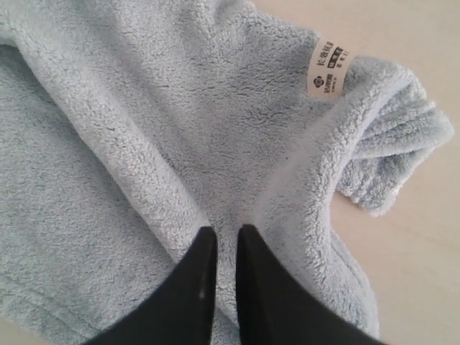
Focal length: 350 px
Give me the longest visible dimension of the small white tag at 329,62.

roughly 3.0 cm

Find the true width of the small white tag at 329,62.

roughly 2.1 cm

